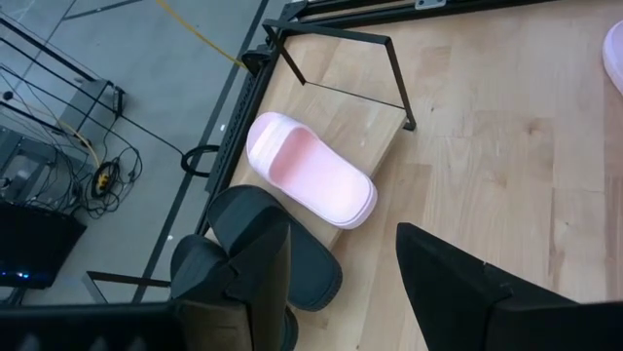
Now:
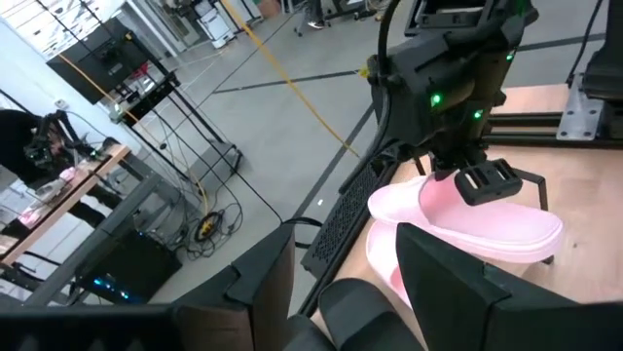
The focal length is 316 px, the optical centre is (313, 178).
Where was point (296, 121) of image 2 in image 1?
[177, 42]
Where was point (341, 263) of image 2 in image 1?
[232, 174]
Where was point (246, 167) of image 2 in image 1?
[132, 105]
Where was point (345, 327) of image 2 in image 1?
[231, 231]
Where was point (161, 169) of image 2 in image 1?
[17, 125]
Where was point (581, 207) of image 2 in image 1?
[437, 72]
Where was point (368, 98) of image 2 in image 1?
[252, 5]
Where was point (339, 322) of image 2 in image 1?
[226, 227]
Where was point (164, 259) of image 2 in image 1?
[62, 226]
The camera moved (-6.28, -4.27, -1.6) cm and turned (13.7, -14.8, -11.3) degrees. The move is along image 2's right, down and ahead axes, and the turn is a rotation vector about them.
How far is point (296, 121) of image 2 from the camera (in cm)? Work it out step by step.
Match in image 1: (177, 42)
Lens distortion: small
Without the rotation = (177, 42) rotated by (-13.7, 14.8, 11.3) degrees = (290, 117)
Parallax in x = 290 - 296 = -6 px, too small to triangulate
Depth ≈ 299.6 cm
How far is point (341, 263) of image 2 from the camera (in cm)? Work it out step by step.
Match in image 1: (232, 174)
Lens distortion: small
Without the rotation = (232, 174) rotated by (-13.7, 14.8, 11.3) degrees = (309, 242)
Parallax in x = 309 - 341 = -32 px
Pixels from centre = 309 - 313 = -4 px
Depth = (focal length × move right - pixels from centre × move ahead) / parallax = (316 × (-6.28) - (-4) × (-1.6)) / (-32) = (-1984.48 - 6.4) / (-32) = -1990.88 / (-32) = 62.2 cm
